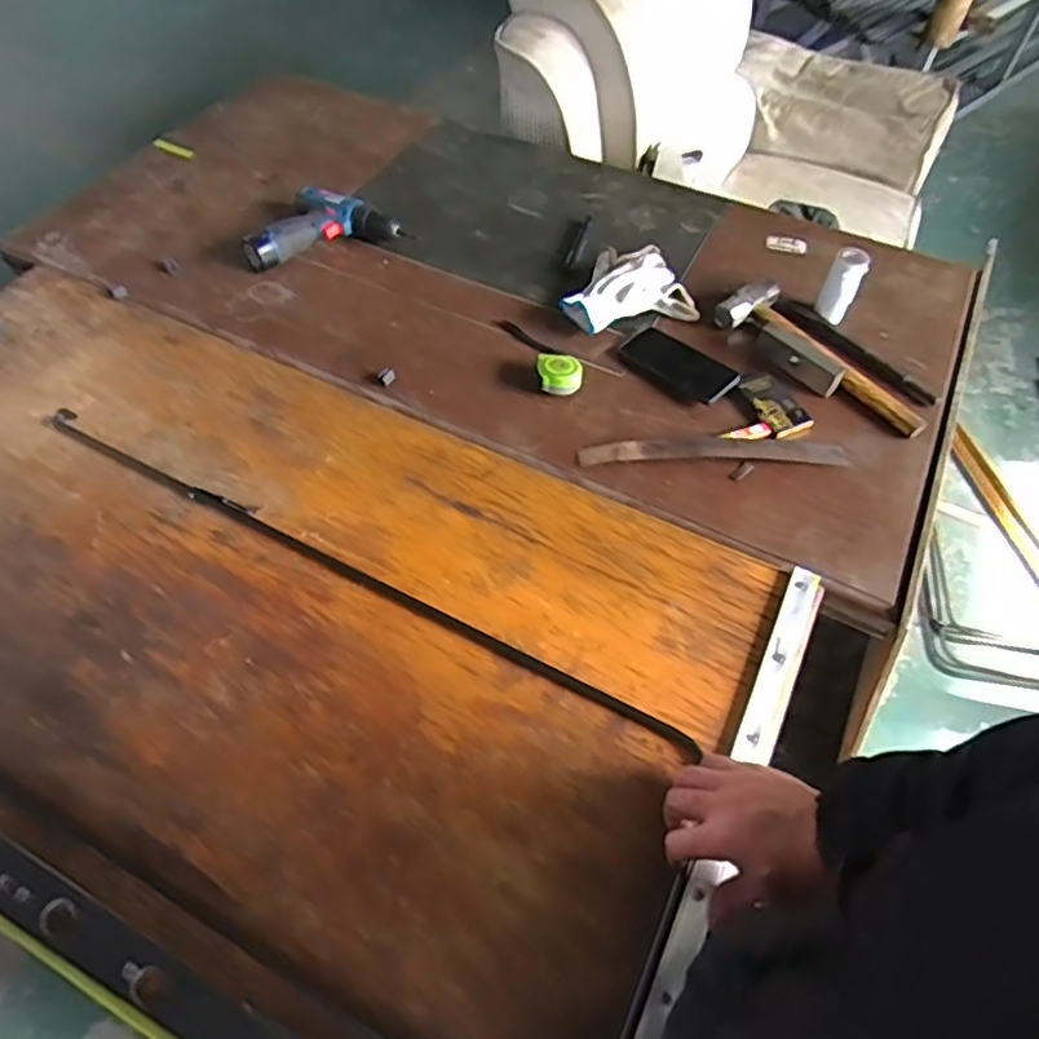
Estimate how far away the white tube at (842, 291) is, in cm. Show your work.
Endpoints: (860, 248), (823, 320)
Real size ~ 11.3 cm
Size in pixels = sqrt((860 - 823)**2 + (320 - 248)**2) = 81 px
Focal length ~ 720 px
Distance = focal length * real size / size in pixels = 720 * 11.3 / 81 = 100.4 cm
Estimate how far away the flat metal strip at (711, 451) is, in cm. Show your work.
Endpoints: (578, 451), (845, 451)
Real size ~ 32.7 cm
Size in pixels = 845 - 578 = 267 px
Distance = focal length * real size / size in pixels = 720 * 32.7 / 267 = 88.2 cm
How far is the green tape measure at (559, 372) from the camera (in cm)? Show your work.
Endpoints: (536, 374), (583, 374)
Real size ~ 6.1 cm
Size in pixels = 583 - 536 = 47 px
Distance = focal length * real size / size in pixels = 720 * 6.1 / 47 = 93.4 cm
